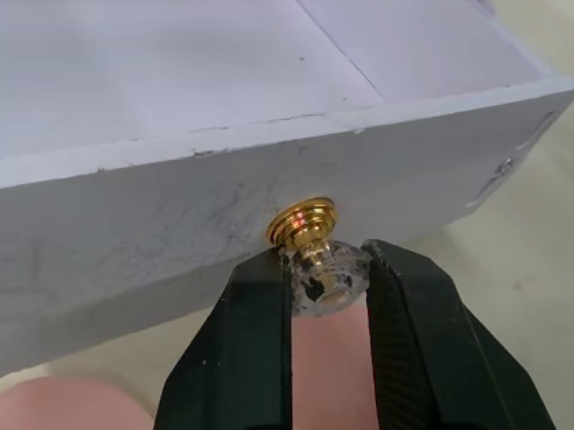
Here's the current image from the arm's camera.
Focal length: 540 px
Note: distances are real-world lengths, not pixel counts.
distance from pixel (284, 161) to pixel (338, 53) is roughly 0.116 m
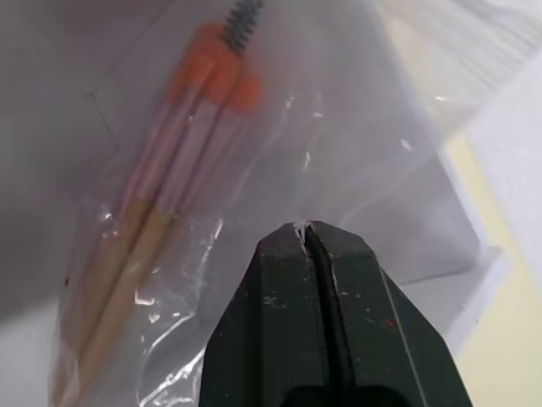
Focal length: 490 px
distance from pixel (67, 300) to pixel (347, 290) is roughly 0.094 m
